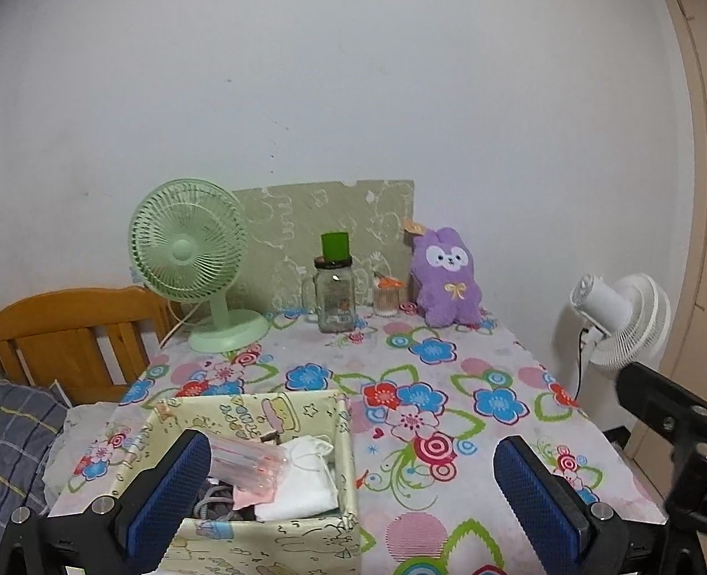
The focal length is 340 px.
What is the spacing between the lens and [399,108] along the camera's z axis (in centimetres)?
67.0

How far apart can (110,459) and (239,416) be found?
225 mm

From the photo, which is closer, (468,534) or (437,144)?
(468,534)

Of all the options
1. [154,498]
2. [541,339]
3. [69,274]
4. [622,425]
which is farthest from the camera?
[622,425]

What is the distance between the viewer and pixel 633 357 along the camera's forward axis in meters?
0.58

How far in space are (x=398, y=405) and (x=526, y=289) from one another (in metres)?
0.57

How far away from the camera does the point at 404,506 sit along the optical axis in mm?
281

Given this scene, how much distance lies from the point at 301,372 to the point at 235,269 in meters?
0.20

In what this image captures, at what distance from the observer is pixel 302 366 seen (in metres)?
0.55

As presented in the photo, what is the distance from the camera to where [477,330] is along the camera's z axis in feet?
2.11

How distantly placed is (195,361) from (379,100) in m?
0.65

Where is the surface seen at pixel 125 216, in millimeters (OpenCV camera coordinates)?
(-537, -188, 675)

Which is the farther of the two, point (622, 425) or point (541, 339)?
point (622, 425)

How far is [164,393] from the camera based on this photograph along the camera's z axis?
0.47 meters

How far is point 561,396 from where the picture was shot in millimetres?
421

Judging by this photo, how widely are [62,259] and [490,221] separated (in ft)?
3.64

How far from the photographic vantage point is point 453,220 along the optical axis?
753 mm

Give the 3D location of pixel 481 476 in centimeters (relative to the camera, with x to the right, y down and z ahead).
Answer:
(13.9, 19.7, 30.6)

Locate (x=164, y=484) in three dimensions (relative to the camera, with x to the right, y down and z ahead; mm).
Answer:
(-52, 52, 72)

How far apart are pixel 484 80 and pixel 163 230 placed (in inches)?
29.21

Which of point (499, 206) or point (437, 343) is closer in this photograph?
point (437, 343)

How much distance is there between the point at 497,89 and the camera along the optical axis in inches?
26.06

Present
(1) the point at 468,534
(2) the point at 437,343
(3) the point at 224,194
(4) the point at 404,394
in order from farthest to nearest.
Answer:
(2) the point at 437,343 > (3) the point at 224,194 > (4) the point at 404,394 > (1) the point at 468,534
